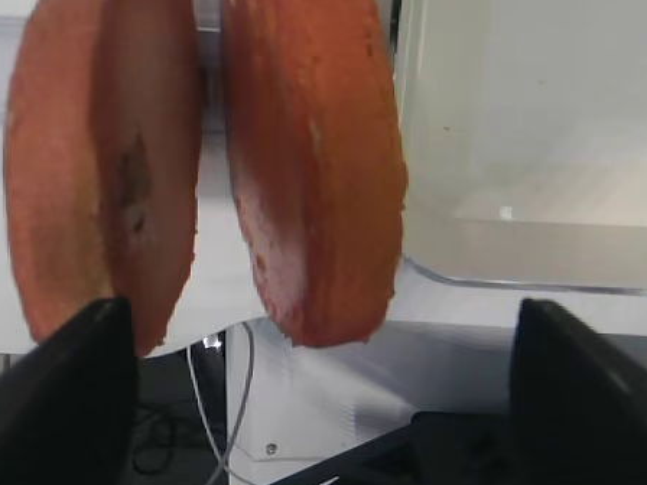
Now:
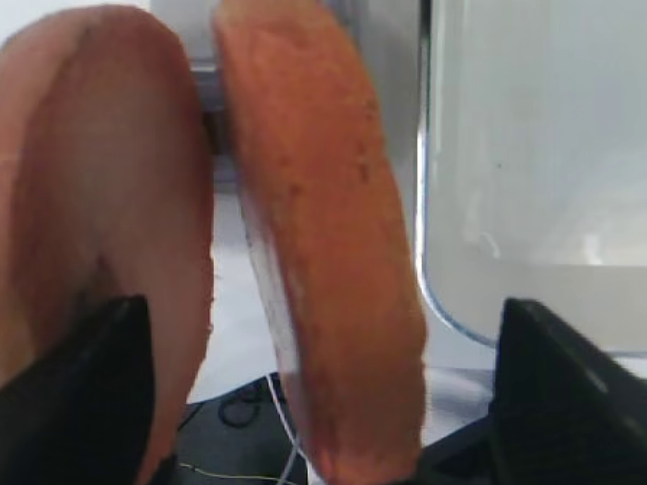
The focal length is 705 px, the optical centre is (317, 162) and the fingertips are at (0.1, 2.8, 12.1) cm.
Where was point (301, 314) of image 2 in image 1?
[317, 153]
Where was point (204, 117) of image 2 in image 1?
[200, 71]
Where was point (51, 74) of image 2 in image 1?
out of view
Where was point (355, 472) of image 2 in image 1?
[343, 299]
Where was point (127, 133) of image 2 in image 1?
[157, 50]
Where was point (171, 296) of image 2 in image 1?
[170, 207]
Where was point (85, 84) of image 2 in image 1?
out of view
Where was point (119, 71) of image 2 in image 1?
out of view
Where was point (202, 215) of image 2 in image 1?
[193, 153]
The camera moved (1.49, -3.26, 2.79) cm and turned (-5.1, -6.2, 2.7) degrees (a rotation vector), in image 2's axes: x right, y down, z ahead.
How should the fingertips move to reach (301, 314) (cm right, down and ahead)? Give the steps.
Same point in image 1: (317, 153)
Lens distortion: small
Corrected for the turn = (317, 153) rotated by (5.1, 6.2, -2.7) degrees = (392, 88)
Disparity in y = 88 - 314 = -226 px
Pixels from centre = 88 - 162 = -74 px
Depth = (focal length * move down - pixels from centre * move ahead) / disparity = (705 * (-3.26) - (-74) * 2.79) / (-226) = (-2298.3 - (-206.46)) / (-226) = -2091.84 / (-226) = 9.3 cm
Right of the camera = (x - centre x) * depth / focal length = (301 - 317) * 9.3 / 705 = -0.2 cm
Down from the camera = (y - centre y) * depth / focal length = (314 - 162) * 9.3 / 705 = 2.0 cm
Offset = (right, down, depth) - fingertips = (-0.2, 2.0, 9.3) - (0.1, 2.8, 12.1) = (-0.3, -0.8, -2.8) cm
Would closing now pinch that exact spot? maybe
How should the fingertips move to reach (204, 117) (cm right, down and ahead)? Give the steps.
Same point in image 1: (200, 71)
Lens distortion: small
Corrected for the turn = (200, 71) rotated by (5.1, 6.2, -2.7) degrees = (271, 12)
Disparity in y = 12 - 117 = -105 px
Pixels from centre = 12 - 162 = -150 px
Depth = (focal length * move down - pixels from centre * move ahead) / disparity = (705 * (-3.26) - (-150) * 2.79) / (-105) = (-2298.3 - (-418.5)) / (-105) = -1879.8 / (-105) = 17.9 cm
Right of the camera = (x - centre x) * depth / focal length = (204 - 317) * 17.9 / 705 = -2.9 cm
Down from the camera = (y - centre y) * depth / focal length = (117 - 162) * 17.9 / 705 = -1.1 cm
Offset = (right, down, depth) - fingertips = (-2.9, -1.1, 17.9) - (0.1, 2.8, 12.1) = (-3.0, -3.9, 5.8) cm
Would closing now pinch that exact spot? no
